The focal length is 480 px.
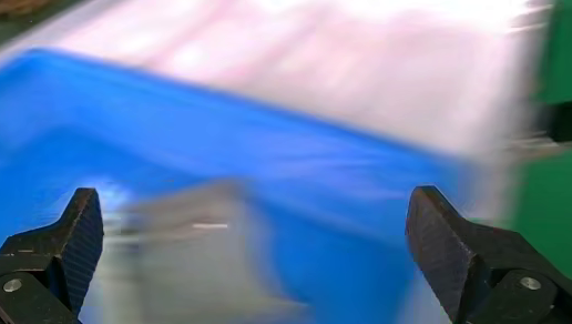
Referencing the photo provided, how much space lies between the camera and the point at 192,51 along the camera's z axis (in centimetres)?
66.3

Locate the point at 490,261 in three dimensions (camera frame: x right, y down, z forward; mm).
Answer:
(48, 24, 121)

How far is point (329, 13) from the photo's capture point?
2.288ft

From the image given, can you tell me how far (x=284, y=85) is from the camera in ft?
1.860

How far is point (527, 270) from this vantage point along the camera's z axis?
116 millimetres

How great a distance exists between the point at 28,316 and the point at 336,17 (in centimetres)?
64.9

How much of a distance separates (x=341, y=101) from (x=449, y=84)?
0.363 feet

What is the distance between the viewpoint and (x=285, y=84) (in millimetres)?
569

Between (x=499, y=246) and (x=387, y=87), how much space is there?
1.409 ft

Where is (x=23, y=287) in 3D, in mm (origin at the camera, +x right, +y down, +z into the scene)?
(-57, 28, 98)

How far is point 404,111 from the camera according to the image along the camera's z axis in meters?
0.503

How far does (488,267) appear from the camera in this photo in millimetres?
119

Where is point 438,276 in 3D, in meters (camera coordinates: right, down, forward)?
(0.042, 0.032, 0.141)

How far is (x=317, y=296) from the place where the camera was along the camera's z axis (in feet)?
1.056

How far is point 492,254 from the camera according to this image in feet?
0.405

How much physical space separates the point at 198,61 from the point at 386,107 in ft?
0.869
